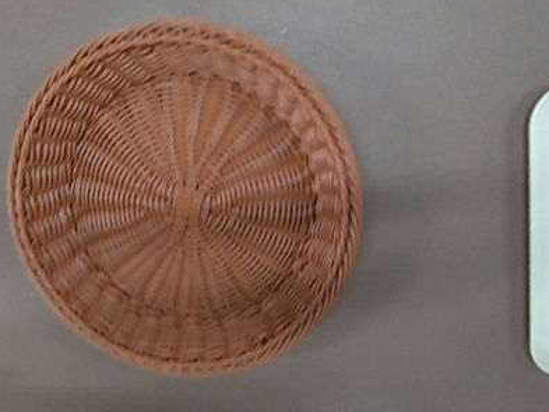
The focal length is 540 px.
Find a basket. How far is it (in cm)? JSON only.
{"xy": [185, 194], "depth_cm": 47.9}
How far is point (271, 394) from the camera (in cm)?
54.7
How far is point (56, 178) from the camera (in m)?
0.47
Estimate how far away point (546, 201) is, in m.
0.47
